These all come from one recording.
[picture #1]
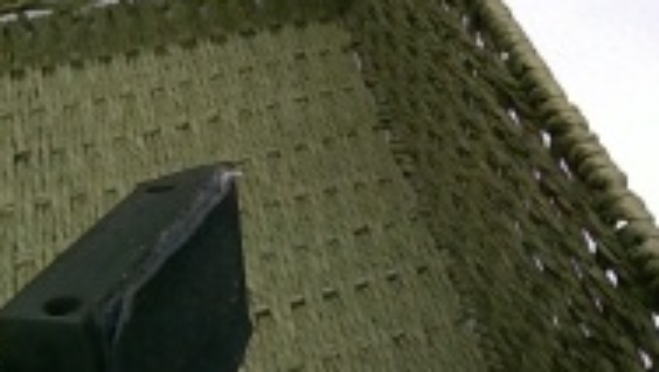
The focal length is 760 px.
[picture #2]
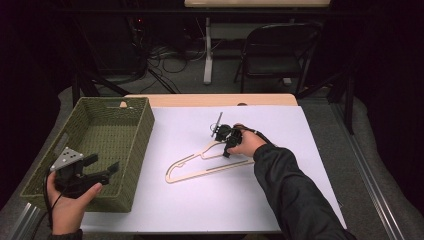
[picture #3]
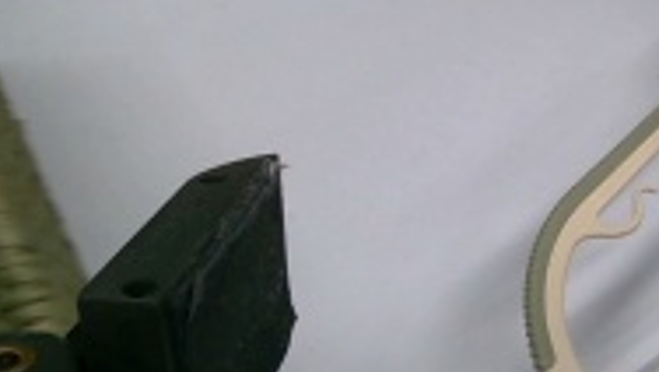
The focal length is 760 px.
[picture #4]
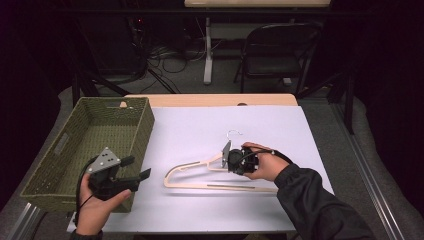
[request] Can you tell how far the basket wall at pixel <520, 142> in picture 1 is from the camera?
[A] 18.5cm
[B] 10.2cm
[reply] [A] 18.5cm
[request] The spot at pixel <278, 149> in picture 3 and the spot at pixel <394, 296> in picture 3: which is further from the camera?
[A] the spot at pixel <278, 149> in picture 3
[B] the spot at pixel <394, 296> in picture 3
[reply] [A] the spot at pixel <278, 149> in picture 3
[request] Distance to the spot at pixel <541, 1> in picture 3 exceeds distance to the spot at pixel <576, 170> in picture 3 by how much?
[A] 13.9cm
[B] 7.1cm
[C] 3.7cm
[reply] [B] 7.1cm
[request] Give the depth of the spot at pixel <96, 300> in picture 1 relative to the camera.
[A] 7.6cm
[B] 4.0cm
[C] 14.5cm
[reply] [A] 7.6cm
